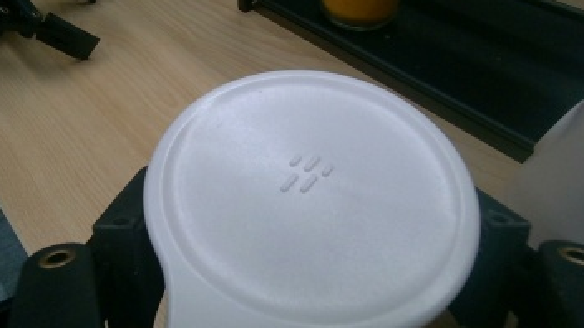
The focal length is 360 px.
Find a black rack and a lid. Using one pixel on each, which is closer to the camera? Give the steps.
Black rack: at (486, 52), depth: about 28.4 cm
Lid: at (312, 217), depth: about 5.6 cm
Comparison: 5.6 < 28.4
Closer: lid
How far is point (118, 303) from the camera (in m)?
0.075
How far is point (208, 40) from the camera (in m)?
0.316
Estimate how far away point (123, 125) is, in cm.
25.1
